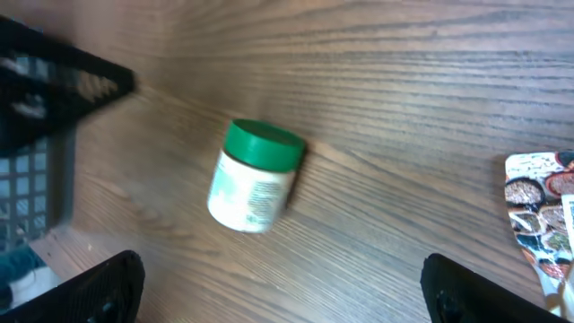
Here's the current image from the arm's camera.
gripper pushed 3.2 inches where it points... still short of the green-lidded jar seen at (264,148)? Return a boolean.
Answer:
True
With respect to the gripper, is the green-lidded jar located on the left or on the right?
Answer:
Left.
